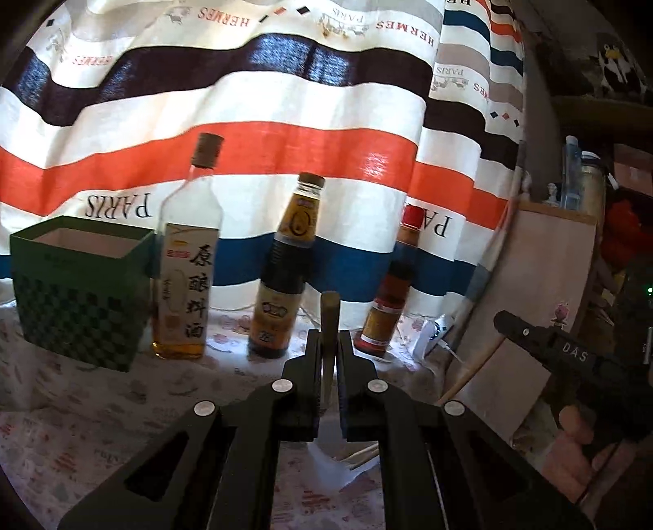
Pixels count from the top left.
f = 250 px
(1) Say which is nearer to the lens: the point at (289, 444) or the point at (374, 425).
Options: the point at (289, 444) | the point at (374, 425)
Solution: the point at (374, 425)
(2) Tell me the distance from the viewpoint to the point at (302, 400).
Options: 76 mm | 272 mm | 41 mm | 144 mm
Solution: 76 mm
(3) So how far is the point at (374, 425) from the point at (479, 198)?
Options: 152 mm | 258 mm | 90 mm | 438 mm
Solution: 438 mm
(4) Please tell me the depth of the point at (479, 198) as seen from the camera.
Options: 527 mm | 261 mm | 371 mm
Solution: 371 mm
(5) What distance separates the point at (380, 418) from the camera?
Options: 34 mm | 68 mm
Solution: 68 mm
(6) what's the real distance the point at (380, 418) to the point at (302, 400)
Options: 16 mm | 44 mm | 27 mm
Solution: 27 mm
